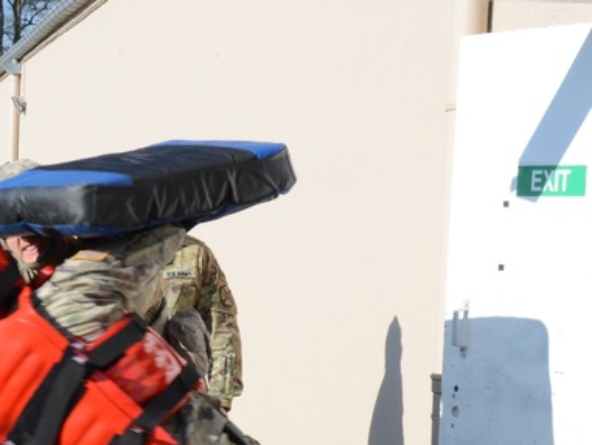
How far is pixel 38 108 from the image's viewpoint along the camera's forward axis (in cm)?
1592

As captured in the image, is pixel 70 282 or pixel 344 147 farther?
pixel 344 147

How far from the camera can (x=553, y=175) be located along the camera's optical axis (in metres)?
4.55

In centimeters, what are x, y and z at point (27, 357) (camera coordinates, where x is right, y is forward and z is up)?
(-63, 359, -31)

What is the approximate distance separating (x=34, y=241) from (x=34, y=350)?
16.0 inches

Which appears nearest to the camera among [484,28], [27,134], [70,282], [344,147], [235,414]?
[70,282]

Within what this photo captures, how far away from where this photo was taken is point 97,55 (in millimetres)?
13330

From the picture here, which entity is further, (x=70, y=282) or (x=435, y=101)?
(x=435, y=101)

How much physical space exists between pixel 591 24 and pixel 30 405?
6.45ft

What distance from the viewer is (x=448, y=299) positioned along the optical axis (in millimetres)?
4908

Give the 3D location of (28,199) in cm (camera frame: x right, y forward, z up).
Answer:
(-65, 377, 6)

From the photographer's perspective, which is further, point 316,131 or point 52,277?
point 316,131

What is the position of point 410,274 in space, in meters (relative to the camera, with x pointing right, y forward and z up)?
(0.52, 7.02, -0.24)

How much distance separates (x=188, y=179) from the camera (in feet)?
12.5

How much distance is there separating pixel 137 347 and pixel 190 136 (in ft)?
21.7

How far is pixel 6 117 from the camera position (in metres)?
18.1

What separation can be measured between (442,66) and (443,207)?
619 millimetres

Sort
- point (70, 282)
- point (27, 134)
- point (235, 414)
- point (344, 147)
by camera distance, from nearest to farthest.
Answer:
point (70, 282) < point (344, 147) < point (235, 414) < point (27, 134)

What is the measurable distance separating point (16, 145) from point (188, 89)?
708cm

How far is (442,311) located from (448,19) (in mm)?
1255

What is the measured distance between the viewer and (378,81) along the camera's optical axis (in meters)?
7.47

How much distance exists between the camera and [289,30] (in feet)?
28.1

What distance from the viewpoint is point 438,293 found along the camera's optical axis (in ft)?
21.9
